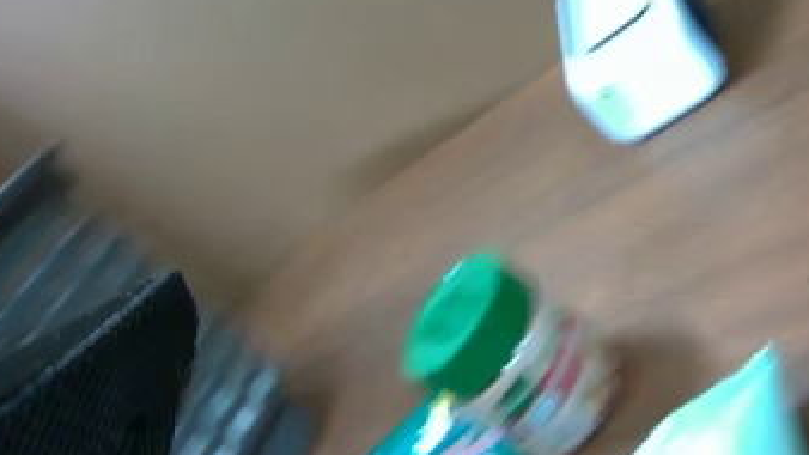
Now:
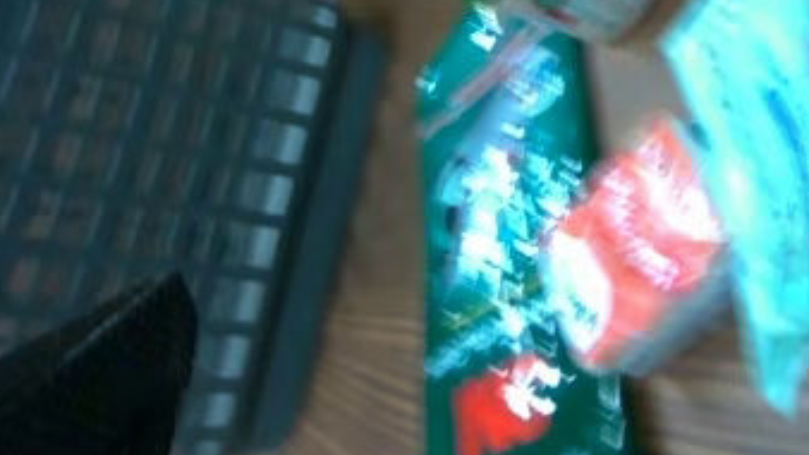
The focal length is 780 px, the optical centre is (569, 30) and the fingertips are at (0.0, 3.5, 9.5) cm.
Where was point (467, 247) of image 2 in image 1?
out of view
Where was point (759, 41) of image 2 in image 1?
out of view
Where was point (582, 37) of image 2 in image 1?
[523, 453]
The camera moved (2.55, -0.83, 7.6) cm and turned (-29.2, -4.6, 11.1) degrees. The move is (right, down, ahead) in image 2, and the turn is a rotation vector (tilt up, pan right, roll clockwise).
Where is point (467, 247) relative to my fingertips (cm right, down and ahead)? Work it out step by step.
Same point in image 1: out of view, so can't triangulate
Estimated depth ≈ 35.1 cm
Right of the camera = (x − centre x) × depth ÷ focal length = (467 − 569) × 35.1 ÷ 780 = -4.6 cm
Down from the camera = (y − centre y) × depth ÷ focal length = (247 − 30) × 35.1 ÷ 780 = 9.8 cm
From the fingertips = (right, down, depth) − fingertips = (-4.6, 9.8, 35.1) − (0.0, 3.5, 9.5) = (-4.6, 6.3, 25.6) cm
Is that point where the fingertips would close? no
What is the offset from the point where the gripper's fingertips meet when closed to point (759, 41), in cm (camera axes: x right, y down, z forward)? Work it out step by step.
Same point in image 1: out of view, so can't triangulate
Estimated depth ≈ 21.3 cm
Right of the camera = (x − centre x) × depth ÷ focal length = (759 − 569) × 21.3 ÷ 780 = 5.2 cm
Down from the camera = (y − centre y) × depth ÷ focal length = (41 − 30) × 21.3 ÷ 780 = 0.3 cm
From the fingertips = (right, down, depth) − fingertips = (5.2, 0.3, 21.3) − (0.0, 3.5, 9.5) = (5.2, -3.2, 11.8) cm
Is that point where the fingertips would close? no
